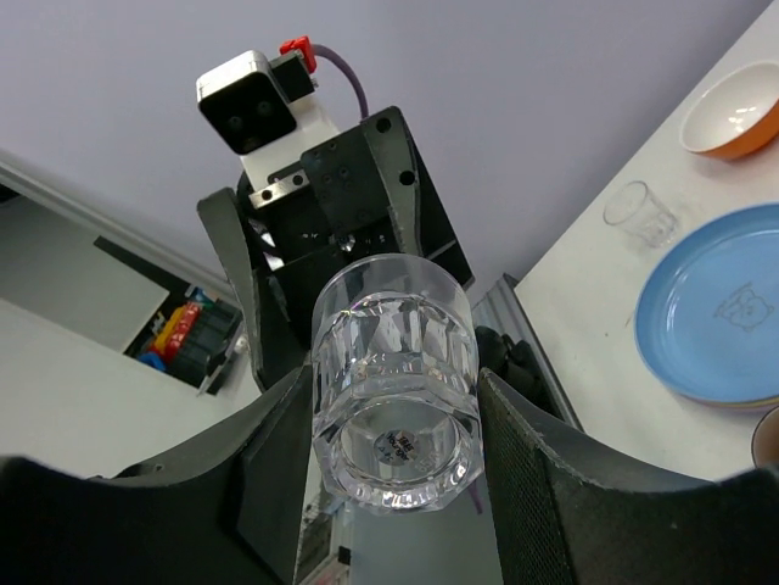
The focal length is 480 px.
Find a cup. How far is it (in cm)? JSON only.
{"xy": [393, 347], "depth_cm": 13.3}
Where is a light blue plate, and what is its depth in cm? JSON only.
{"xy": [707, 311], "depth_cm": 46.6}
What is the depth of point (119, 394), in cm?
261.8
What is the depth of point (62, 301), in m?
2.816
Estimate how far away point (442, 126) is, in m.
0.750
